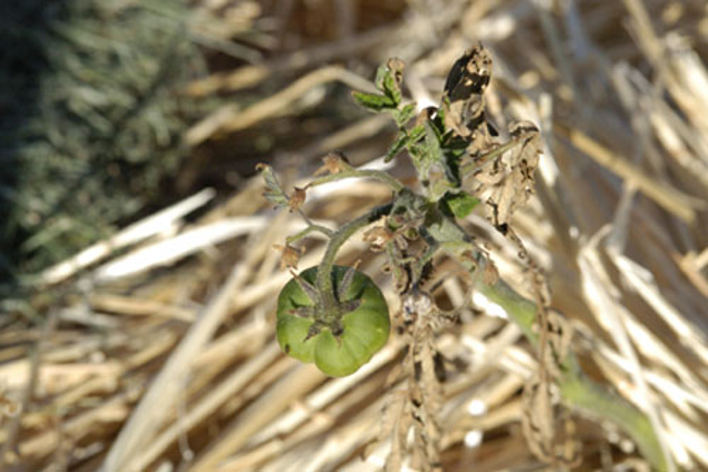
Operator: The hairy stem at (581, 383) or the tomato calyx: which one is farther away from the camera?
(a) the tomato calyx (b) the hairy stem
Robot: (b)
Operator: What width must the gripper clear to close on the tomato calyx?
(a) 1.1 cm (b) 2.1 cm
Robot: (b)
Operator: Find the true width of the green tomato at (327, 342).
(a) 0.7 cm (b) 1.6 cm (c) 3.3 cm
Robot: (c)
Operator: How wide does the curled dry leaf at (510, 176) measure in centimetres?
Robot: 1.7 cm
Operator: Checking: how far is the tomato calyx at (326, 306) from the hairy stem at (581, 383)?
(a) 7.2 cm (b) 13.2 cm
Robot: (b)
